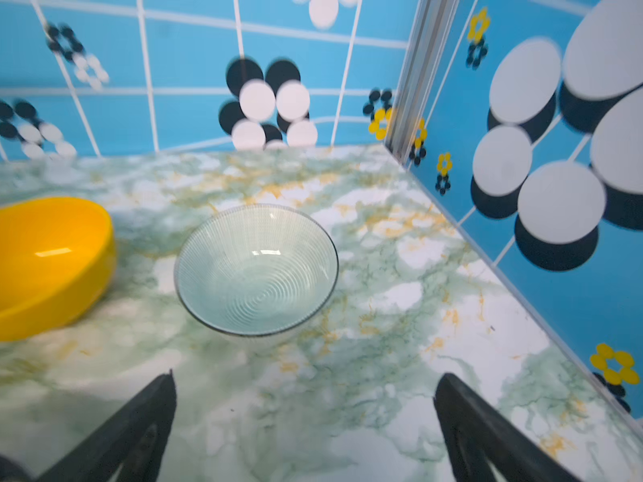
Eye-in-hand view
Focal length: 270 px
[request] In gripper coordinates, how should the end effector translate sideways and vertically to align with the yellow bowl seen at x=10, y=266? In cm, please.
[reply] The in-plane displacement from the gripper axis to the yellow bowl seen at x=10, y=266 amounts to 22.7 cm left and 2.6 cm down.
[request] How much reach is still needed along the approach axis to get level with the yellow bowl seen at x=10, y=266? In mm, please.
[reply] I'd say 114 mm.
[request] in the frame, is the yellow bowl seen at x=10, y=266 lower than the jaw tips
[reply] No.
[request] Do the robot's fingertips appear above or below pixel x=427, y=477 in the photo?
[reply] The robot's fingertips appear above pixel x=427, y=477 in the photo.
